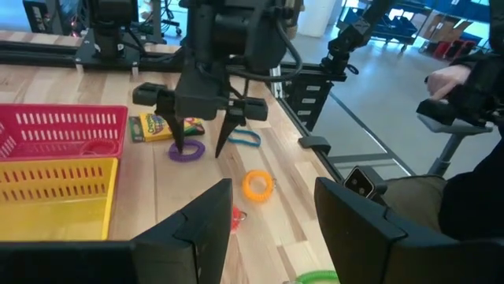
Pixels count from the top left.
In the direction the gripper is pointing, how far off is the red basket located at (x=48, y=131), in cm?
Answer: about 23.9 cm
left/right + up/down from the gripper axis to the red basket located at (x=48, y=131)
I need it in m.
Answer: left: 0.297 m / down: 0.047 m
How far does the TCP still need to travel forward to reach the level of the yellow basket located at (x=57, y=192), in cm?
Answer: about 15.3 cm
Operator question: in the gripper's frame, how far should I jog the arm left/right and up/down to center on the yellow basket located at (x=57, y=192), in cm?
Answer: left: 23.4 cm / down: 9.4 cm
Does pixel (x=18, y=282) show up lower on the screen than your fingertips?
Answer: yes
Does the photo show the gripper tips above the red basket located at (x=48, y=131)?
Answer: no
